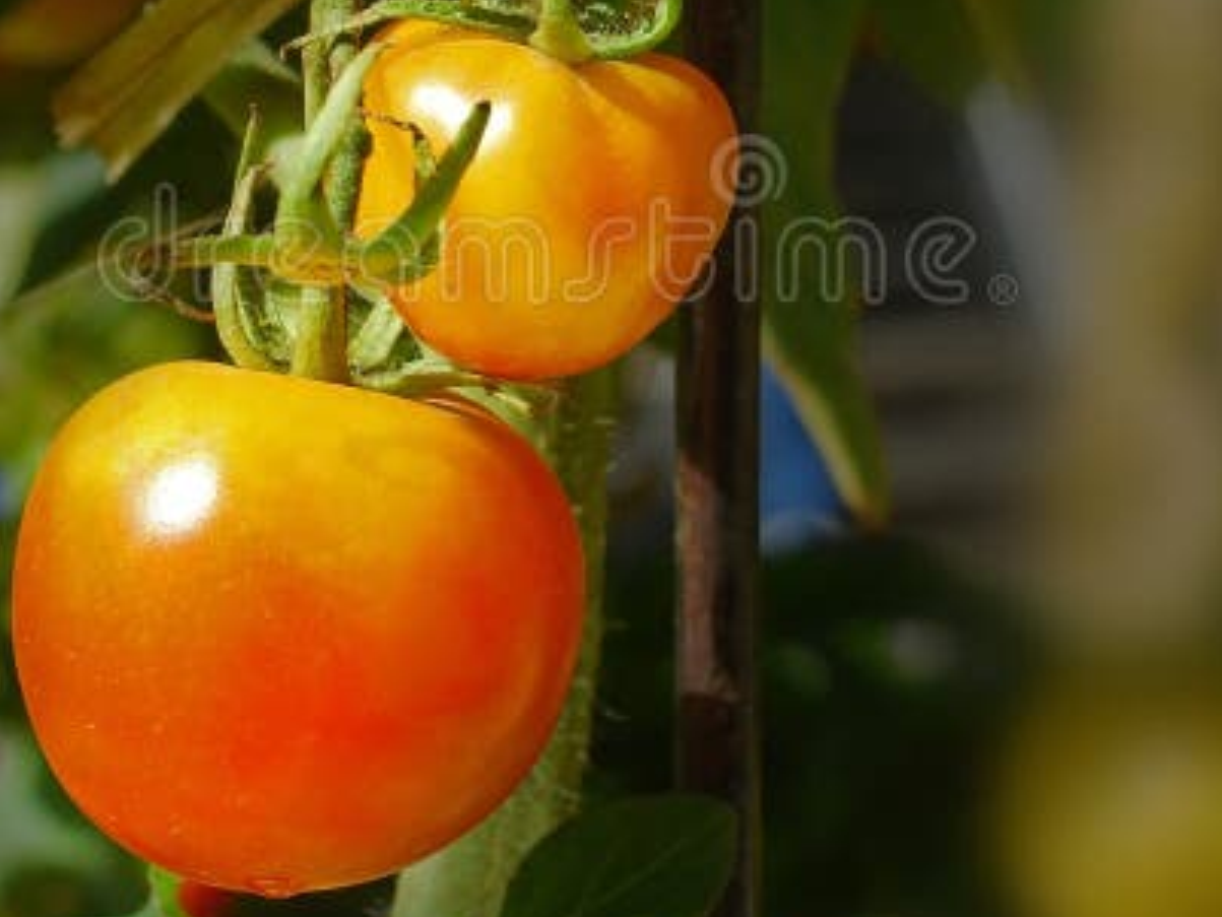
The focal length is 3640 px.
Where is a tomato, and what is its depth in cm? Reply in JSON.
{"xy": [287, 619], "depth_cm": 33.0}
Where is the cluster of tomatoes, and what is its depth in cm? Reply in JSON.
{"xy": [577, 220], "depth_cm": 33.3}
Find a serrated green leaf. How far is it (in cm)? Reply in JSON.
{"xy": [806, 150], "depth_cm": 44.4}
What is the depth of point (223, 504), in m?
0.33
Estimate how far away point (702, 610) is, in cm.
39.3
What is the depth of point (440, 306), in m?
0.34
